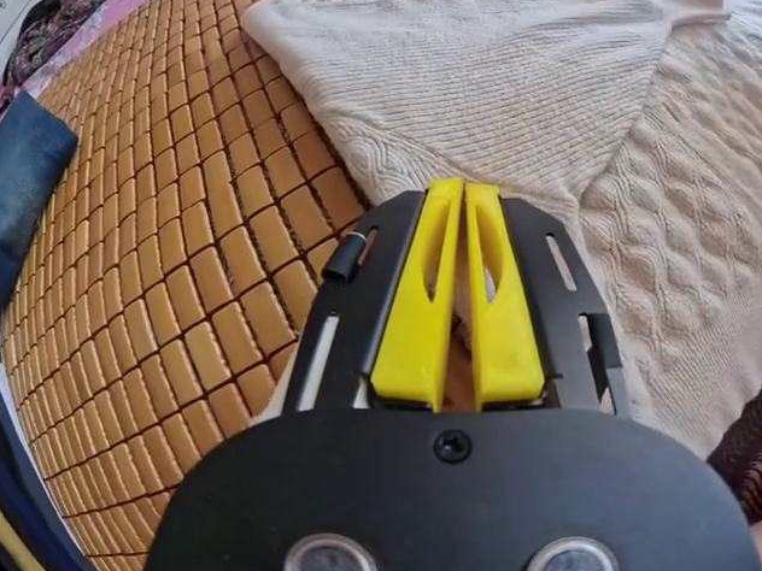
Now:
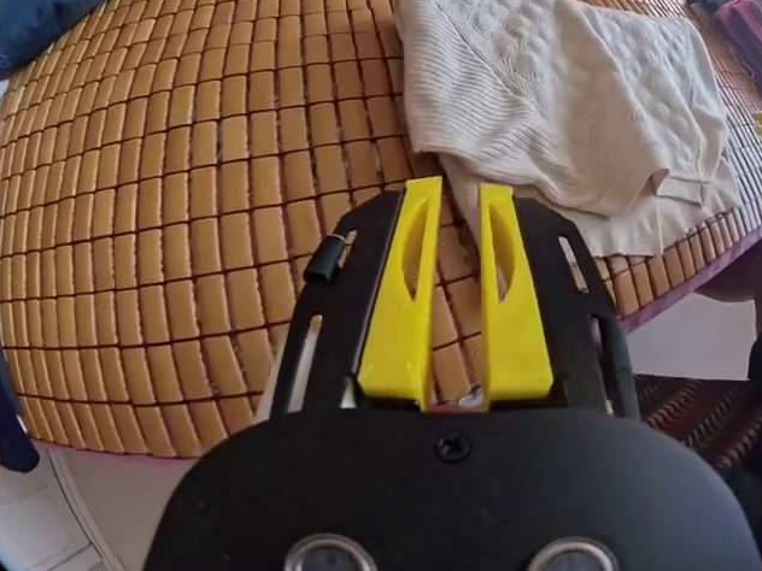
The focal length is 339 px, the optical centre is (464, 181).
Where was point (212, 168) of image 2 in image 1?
[201, 403]
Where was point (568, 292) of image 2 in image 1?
on the gripper
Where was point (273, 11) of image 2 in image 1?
[193, 157]
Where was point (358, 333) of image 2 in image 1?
on the gripper
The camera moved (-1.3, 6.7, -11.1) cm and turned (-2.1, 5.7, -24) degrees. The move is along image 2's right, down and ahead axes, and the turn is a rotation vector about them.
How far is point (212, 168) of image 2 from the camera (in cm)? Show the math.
Same point in image 1: (201, 403)
Lens distortion: too large to triangulate
Depth ~ 24.8 cm
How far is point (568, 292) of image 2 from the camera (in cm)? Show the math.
Same point in image 1: it moves with the camera, so can't triangulate
Depth ~ 8.0 cm
